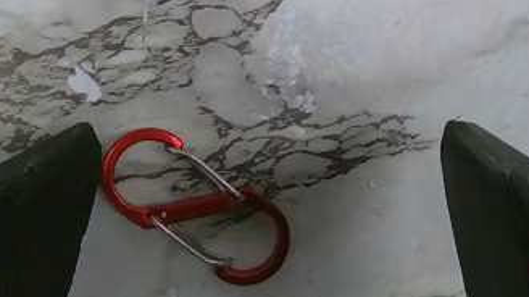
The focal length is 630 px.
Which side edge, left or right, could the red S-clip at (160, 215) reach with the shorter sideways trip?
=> left
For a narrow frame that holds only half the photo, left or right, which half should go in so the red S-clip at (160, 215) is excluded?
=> right
